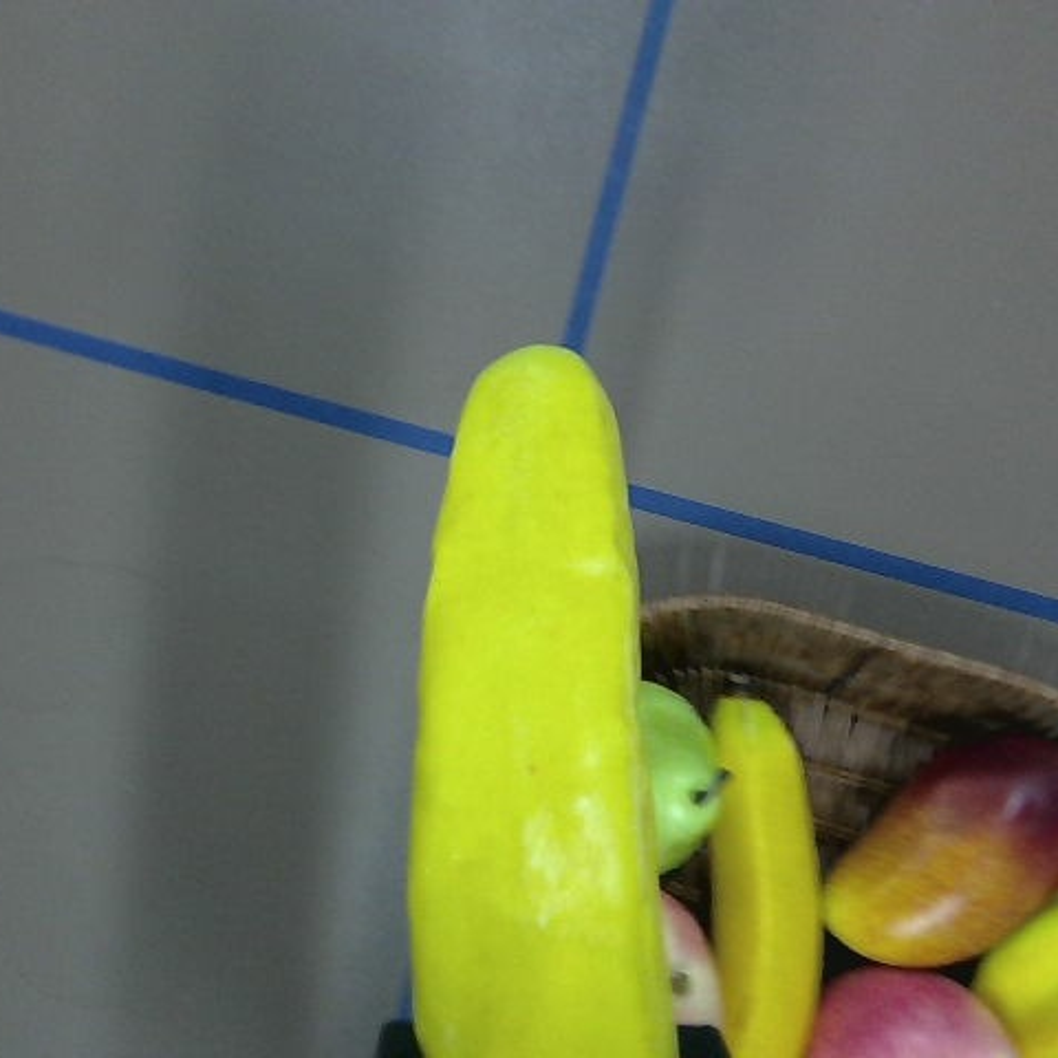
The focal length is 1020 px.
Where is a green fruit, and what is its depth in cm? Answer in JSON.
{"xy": [684, 772], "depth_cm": 39.0}
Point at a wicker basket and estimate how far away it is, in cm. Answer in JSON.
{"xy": [869, 704], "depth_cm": 43.1}
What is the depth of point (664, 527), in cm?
45.3
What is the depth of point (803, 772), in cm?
43.7
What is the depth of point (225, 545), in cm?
45.7
